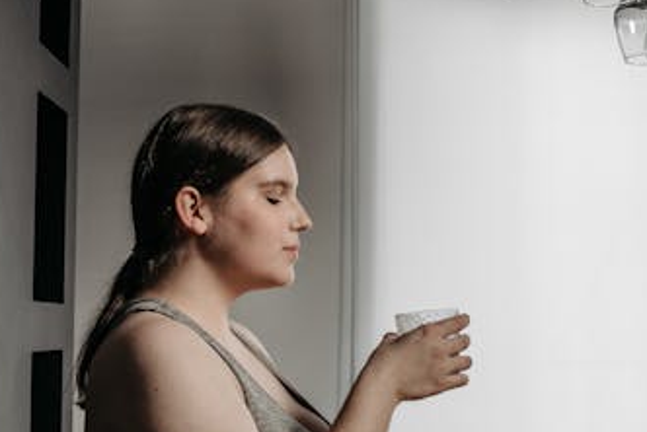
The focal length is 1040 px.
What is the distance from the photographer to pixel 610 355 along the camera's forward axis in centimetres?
290

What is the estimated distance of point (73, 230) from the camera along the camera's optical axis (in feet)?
5.49

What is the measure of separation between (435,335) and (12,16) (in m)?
0.68

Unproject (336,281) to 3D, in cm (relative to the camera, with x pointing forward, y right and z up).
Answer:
(297, 4, -19)

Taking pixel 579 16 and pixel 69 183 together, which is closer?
pixel 69 183

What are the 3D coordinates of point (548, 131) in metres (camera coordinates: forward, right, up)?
(2.99, 0.65, 0.24)

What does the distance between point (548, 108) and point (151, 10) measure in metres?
1.19

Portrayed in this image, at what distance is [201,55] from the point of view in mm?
3087

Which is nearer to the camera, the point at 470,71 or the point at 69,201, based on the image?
the point at 69,201

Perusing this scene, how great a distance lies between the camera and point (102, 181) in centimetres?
306

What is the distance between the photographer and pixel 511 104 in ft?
9.84

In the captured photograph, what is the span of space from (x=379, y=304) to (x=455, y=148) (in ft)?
1.63

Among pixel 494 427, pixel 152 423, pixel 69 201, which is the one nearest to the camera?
pixel 152 423

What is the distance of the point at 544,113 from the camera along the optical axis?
299cm

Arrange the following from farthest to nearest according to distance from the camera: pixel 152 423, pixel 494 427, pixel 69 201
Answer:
pixel 494 427 > pixel 69 201 > pixel 152 423

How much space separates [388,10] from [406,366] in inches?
77.3

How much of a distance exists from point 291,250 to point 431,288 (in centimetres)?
163

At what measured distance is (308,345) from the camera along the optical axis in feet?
9.71

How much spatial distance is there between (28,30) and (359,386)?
671 millimetres

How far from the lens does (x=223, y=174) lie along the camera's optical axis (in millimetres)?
1316

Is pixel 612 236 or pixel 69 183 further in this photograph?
pixel 612 236

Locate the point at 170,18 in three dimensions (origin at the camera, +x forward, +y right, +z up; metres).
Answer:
(3.10, -0.45, 0.58)

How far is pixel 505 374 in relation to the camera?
9.48 feet
